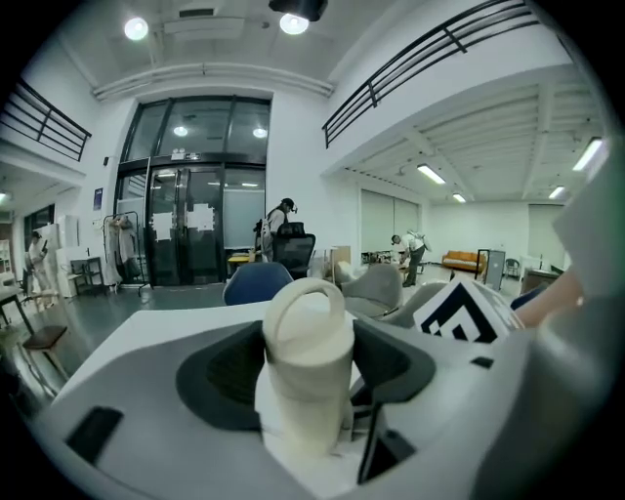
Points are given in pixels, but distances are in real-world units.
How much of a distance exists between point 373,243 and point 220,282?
13.239 feet

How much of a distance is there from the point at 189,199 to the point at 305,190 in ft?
7.88

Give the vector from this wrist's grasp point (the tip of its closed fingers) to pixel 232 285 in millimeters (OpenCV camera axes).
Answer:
(-466, 161, 689)

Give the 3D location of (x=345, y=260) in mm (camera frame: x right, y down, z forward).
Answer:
(839, 259, 3464)

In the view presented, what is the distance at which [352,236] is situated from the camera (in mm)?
3586

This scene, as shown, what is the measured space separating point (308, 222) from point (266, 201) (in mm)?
971

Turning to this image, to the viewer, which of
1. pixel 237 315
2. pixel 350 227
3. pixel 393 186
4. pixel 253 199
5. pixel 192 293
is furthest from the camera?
pixel 393 186

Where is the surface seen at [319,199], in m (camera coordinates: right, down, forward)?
(0.211, -1.107, 3.151)

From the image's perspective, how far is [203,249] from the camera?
2.61m

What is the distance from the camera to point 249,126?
2601 millimetres

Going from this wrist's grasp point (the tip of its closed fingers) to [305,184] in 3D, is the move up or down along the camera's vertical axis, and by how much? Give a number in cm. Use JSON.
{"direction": "up", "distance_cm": 146.1}

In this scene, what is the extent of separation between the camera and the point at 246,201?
286.2cm

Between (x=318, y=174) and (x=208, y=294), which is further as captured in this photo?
(x=318, y=174)

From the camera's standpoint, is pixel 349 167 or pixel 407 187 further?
pixel 407 187

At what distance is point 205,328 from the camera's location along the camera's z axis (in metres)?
0.32

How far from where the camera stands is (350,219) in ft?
11.52

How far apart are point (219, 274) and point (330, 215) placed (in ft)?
9.10

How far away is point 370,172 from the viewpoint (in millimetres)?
3346

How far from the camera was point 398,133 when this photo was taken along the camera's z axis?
145.2 cm

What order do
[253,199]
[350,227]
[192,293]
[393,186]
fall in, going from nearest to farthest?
[192,293] < [253,199] < [350,227] < [393,186]

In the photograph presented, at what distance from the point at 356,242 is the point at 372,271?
279.5 cm

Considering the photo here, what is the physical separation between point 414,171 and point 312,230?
115.08 inches

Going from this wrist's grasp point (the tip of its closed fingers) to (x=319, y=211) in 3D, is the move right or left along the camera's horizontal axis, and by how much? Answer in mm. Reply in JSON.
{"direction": "right", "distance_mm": 202}

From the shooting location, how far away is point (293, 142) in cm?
277.2

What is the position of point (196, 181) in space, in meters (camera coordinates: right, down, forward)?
(-2.294, -1.386, 2.374)

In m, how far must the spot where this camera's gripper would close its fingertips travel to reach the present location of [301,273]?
1.04
